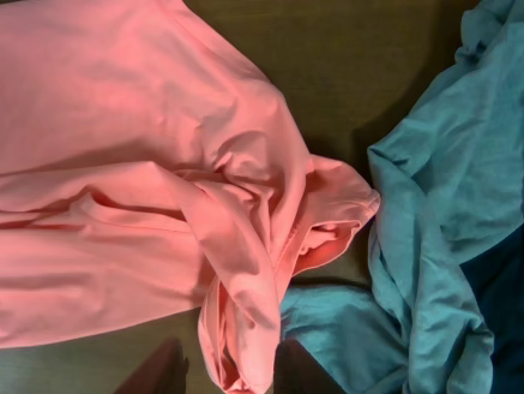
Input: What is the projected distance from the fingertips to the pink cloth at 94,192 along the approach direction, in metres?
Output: 0.253m
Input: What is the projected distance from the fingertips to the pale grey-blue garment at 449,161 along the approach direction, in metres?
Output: 0.226m
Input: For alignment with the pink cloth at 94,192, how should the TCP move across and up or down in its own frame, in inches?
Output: left: 4.8in, down: 2.2in
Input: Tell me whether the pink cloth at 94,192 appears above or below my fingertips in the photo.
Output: above
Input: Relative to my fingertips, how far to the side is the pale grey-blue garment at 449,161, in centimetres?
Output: right: 17.4cm
